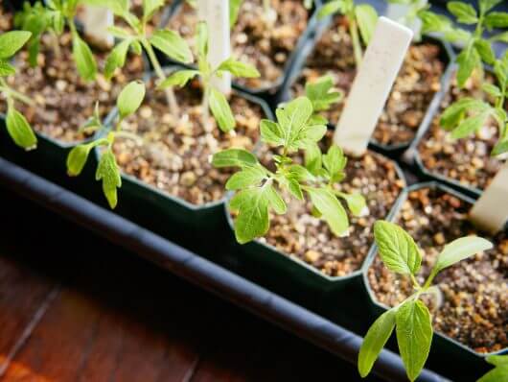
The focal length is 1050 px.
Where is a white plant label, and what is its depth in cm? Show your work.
Pixel: (372, 85)
Edges: (346, 152), (397, 23)
Size in the image = √((397 - 346)² + (152 - 23)²) = 139 px
True size ≈ 5.7 cm
Depth = focal length · true size / size in the image = 1050 · 5.7 / 139 = 43.1 cm
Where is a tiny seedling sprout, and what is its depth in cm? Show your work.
Pixel: (107, 155)
Edges: (95, 178), (133, 81)
Size in the image = √((133 - 95)² + (178 - 81)²) = 104 px
True size ≈ 4.2 cm
Depth = focal length · true size / size in the image = 1050 · 4.2 / 104 = 42.4 cm
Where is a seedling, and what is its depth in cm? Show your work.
Pixel: (288, 176)
Edges: (231, 199), (344, 156)
Size in the image = √((344 - 231)² + (199 - 156)²) = 121 px
True size ≈ 4.6 cm
Depth = focal length · true size / size in the image = 1050 · 4.6 / 121 = 39.9 cm
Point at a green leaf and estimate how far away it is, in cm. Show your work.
Pixel: (375, 341)
Edges: (359, 373), (391, 309)
Size in the image = √((391 - 359)² + (373 - 309)²) = 72 px
True size ≈ 2.6 cm
Depth = focal length · true size / size in the image = 1050 · 2.6 / 72 = 37.9 cm
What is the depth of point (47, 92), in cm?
50.6
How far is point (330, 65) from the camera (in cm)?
52.0
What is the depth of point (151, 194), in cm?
47.5
